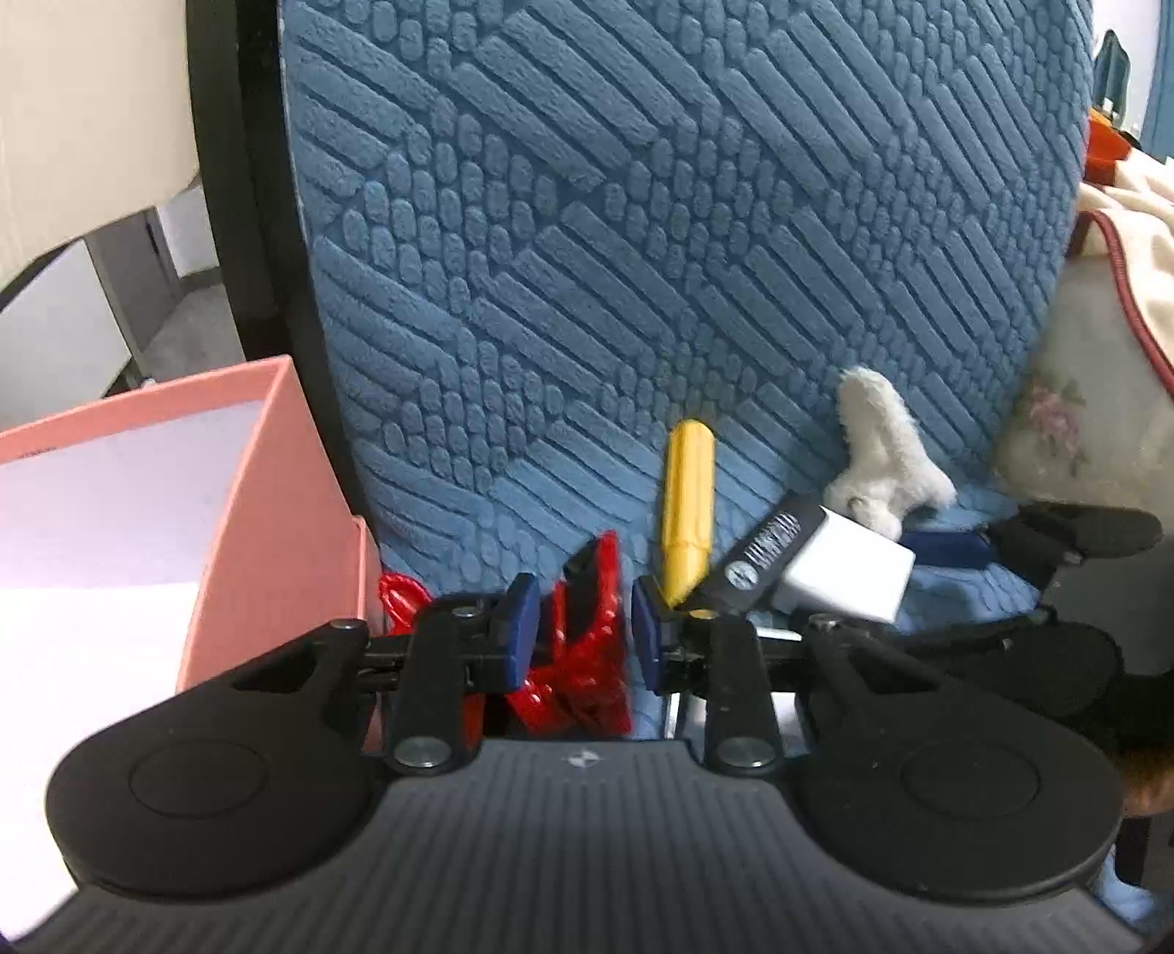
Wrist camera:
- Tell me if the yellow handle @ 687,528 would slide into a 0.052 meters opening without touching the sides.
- Yes.
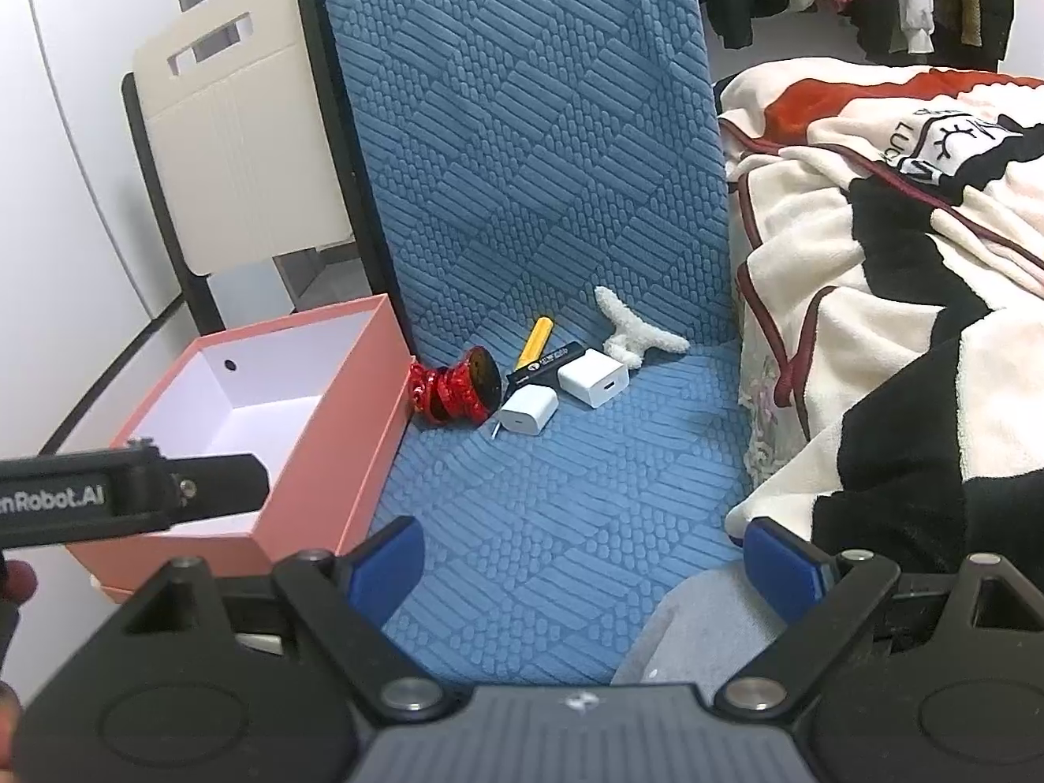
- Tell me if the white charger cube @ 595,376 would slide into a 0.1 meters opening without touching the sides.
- Yes.
